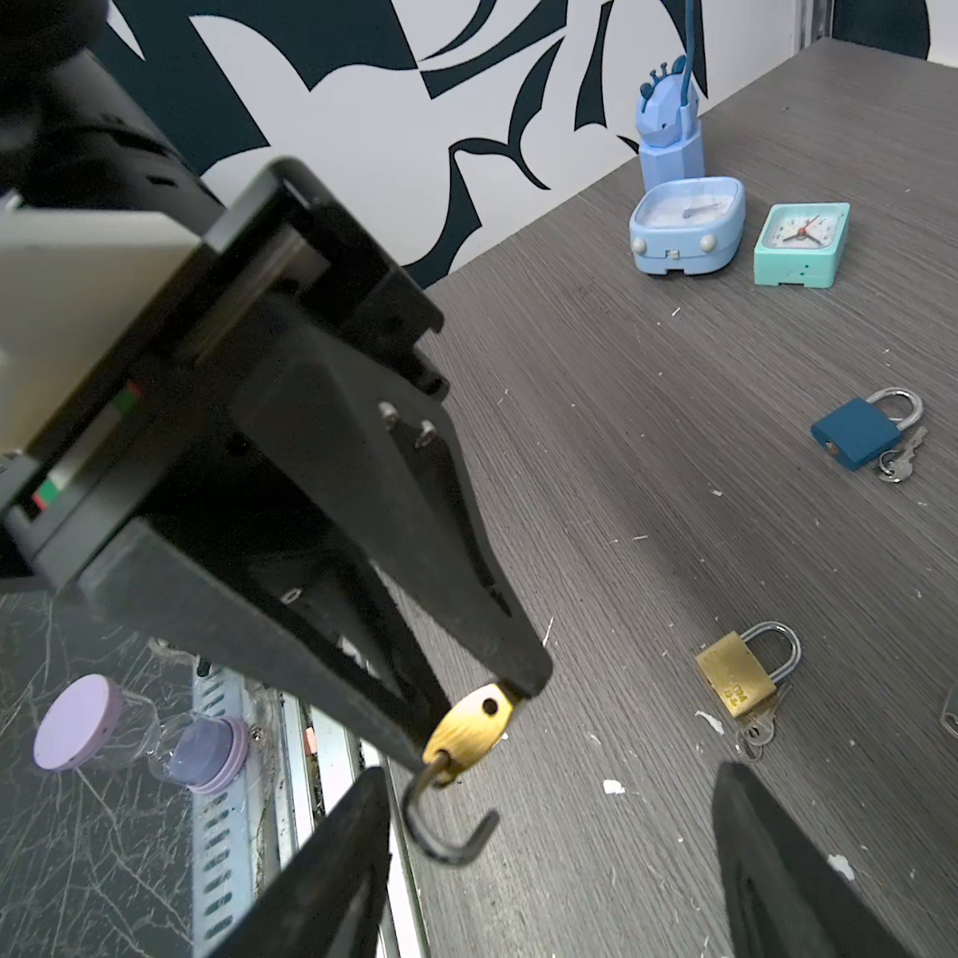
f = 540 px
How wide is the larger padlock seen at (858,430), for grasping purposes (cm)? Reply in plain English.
Close to 3.6 centimetres.

